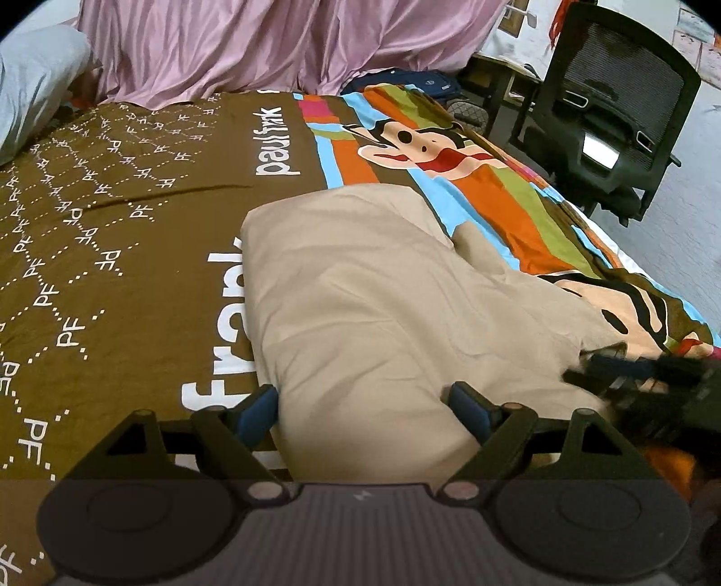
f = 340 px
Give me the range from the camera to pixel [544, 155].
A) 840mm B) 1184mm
A)
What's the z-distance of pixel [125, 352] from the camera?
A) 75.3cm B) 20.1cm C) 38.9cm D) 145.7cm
B)
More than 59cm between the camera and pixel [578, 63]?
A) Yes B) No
A)
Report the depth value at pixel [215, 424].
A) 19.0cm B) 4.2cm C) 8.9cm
C)
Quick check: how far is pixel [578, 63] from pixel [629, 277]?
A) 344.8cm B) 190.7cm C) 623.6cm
B)
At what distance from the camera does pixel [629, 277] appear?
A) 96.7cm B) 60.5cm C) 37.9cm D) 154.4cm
C)
